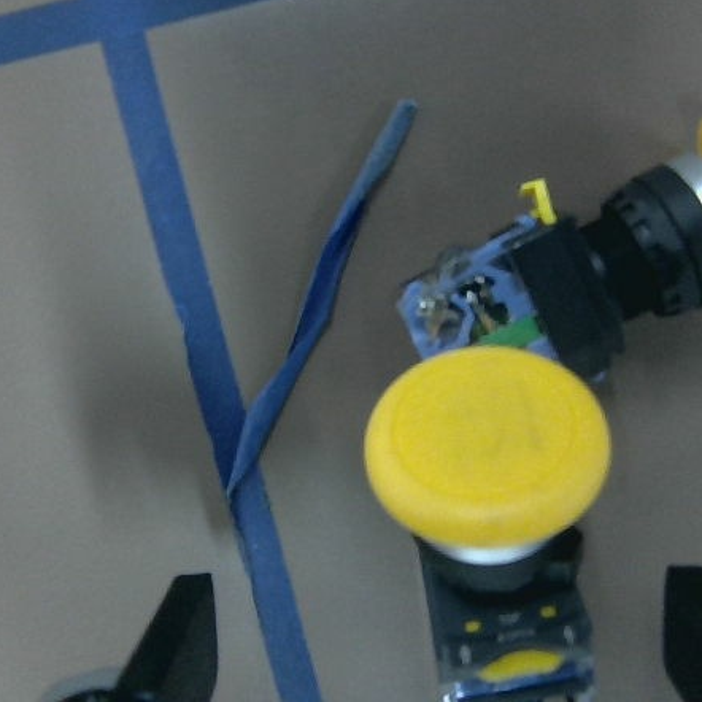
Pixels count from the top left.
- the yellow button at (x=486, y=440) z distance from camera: 113 mm
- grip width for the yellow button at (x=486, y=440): 38 mm
